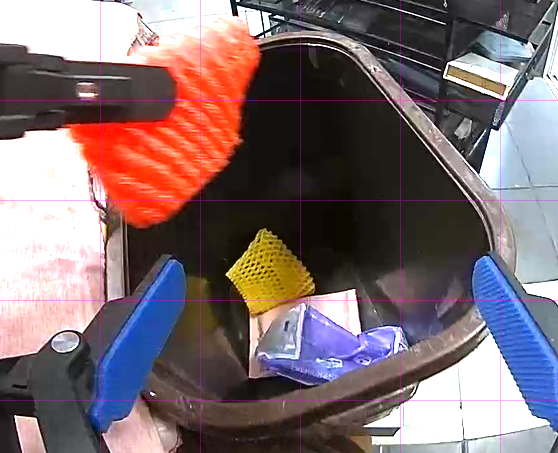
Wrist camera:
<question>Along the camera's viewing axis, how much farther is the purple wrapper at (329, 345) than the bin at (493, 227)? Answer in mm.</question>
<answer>218</answer>
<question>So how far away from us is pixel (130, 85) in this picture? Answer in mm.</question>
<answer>112</answer>
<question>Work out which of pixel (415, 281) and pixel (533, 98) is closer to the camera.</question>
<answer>pixel (415, 281)</answer>
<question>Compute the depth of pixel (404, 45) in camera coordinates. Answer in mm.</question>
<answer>529</answer>
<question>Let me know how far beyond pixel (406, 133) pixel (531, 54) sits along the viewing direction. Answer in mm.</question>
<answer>293</answer>
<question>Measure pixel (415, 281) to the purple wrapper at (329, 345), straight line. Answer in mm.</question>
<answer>124</answer>
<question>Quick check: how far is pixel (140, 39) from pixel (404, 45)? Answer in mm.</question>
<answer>376</answer>
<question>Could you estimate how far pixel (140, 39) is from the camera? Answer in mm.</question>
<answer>458</answer>
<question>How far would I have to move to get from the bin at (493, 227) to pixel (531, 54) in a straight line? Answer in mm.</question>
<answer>567</answer>
